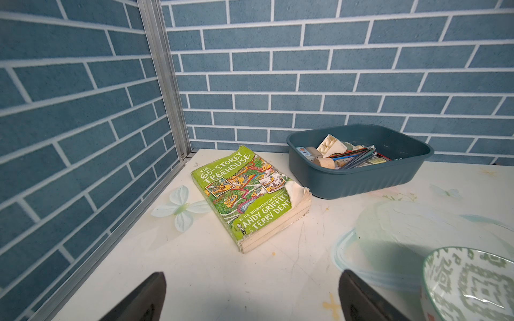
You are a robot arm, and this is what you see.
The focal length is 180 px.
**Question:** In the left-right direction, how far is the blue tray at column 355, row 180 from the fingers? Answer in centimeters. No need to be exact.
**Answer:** Approximately 17 cm to the right.

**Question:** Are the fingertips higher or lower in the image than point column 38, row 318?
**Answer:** The fingertips are higher in the image.

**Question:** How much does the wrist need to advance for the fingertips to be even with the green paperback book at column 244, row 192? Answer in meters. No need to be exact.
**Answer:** About 0.19 m, forward only.

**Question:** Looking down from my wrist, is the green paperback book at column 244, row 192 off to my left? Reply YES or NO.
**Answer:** YES

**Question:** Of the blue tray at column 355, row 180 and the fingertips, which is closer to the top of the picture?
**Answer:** The blue tray at column 355, row 180 is closer to the top edge than the fingertips.

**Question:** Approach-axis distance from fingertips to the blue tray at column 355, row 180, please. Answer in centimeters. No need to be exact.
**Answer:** The blue tray at column 355, row 180 is 19 cm ahead.

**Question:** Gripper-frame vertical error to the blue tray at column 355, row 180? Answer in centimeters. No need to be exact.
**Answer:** For the arm to point straight at the blue tray at column 355, row 180, its up/down shift in the tool frame is 6 cm down.

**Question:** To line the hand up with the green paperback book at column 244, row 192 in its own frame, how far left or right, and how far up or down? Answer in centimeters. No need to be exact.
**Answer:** It's 1 cm to the left and 8 cm down.

